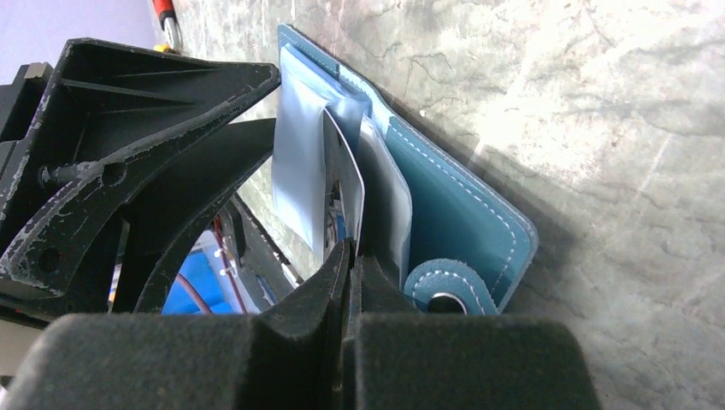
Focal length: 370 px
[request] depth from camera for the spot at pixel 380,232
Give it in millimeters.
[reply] 123 millimeters
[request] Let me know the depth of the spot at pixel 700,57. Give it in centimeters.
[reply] 5.9 centimeters
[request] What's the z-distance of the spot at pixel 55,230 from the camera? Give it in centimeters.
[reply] 11.3 centimeters
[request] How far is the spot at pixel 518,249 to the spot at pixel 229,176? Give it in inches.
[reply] 5.7 inches
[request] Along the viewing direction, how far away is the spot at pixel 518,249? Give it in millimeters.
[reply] 91 millimeters
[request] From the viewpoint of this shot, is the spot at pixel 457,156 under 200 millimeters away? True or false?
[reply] true
